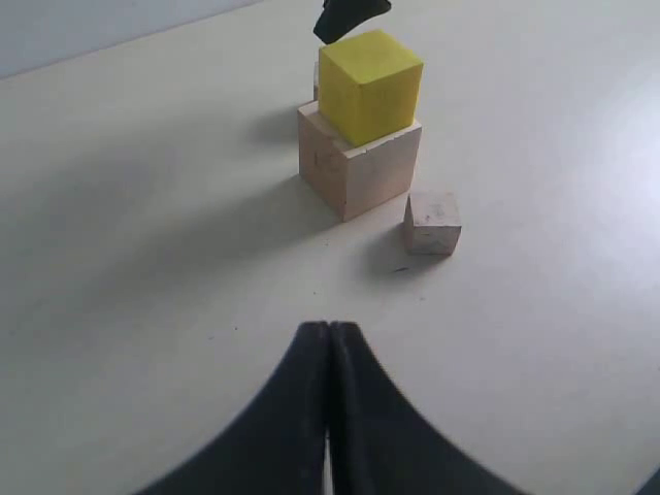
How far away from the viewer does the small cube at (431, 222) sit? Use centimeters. 42.1cm
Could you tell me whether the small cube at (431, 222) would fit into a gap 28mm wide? no
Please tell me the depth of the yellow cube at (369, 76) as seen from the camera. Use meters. 0.378m
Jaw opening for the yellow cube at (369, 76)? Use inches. 3.6in
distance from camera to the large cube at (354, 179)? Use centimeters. 43.3cm
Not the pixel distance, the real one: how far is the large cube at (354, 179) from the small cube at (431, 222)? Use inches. 2.9in
